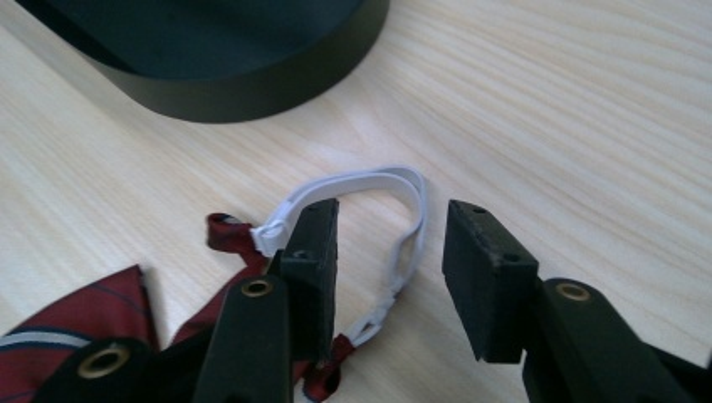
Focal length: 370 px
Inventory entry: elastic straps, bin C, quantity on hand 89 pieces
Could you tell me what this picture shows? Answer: Two black gripper fingers reach over a pale wood-grain surface toward a dark red striped fabric item with a white strap, with part of a dark container behind them.
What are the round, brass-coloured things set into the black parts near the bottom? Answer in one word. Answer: Fasteners
Tell me how far into the scene the white strap at pixel (353, 187) sits, measured from the camera. Round it. Say it as you would aloud. Answer: fourteen centimetres
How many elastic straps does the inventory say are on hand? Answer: 89 pieces
Find the real distance, not the image one, between the white strap at pixel (353, 187) and pixel (360, 214). Round it. Say it as you would aloud. Answer: one centimetre
